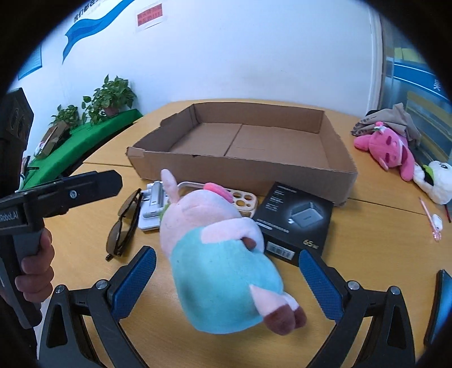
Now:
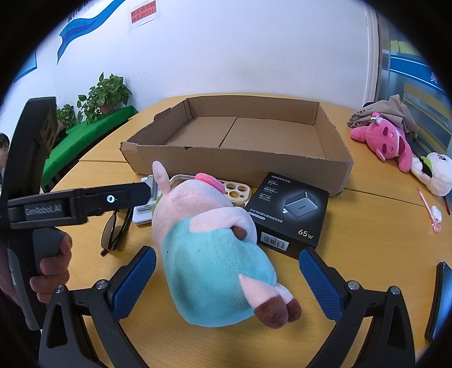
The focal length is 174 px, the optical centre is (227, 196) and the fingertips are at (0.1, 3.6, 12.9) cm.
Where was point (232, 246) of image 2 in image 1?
[243, 257]
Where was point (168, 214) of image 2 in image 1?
[178, 224]
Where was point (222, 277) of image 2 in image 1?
[233, 287]
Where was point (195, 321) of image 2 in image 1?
[204, 328]
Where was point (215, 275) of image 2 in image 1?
[228, 285]
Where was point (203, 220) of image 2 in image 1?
[214, 231]
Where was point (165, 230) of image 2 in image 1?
[175, 240]
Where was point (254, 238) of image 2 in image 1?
[262, 248]
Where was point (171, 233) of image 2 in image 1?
[181, 243]
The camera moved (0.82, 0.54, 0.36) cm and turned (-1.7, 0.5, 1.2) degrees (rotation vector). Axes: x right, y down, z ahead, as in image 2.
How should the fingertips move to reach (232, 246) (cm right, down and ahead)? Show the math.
In image 1: (243, 257)
Lens distortion: small
Without the rotation = (243, 257) rotated by (1.7, -0.5, -1.2) degrees = (243, 251)
Shift in x = 243 − 232 = 11 px
Pixels from centre = 243 − 227 = 16 px
Depth = (focal length × move right − pixels from centre × move ahead) / shift = (174 × 0.82 − 16 × 0.36) / 11 = (142.68 − 5.76) / 11 = 136.92 / 11 = 12.4 cm
Right of the camera = (x − centre x) × depth / focal length = (232 − 227) × 12.4 / 174 = 0.4 cm
Down from the camera = (y − centre y) × depth / focal length = (246 − 196) × 12.4 / 174 = 3.6 cm
From the fingertips = (right, down, depth) − fingertips = (0.4, 3.6, 12.4) − (0.1, 3.6, 12.9) = (0.3, 0.0, -0.5) cm
If I closed now, would that point be between the fingertips? yes
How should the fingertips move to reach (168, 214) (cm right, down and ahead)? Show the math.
In image 1: (178, 224)
Lens distortion: small
Without the rotation = (178, 224) rotated by (1.7, -0.5, -1.2) degrees = (177, 220)
Shift in x = 177 − 168 = 9 px, too small to triangulate
Depth ≈ 15.9 cm
Right of the camera ≈ -5.6 cm
Down from the camera ≈ 1.8 cm
From the fingertips = (right, down, depth) − fingertips = (-5.6, 1.8, 15.9) − (0.1, 3.6, 12.9) = (-5.7, -1.8, 3.0) cm
If I closed now, would that point be between the fingertips? no
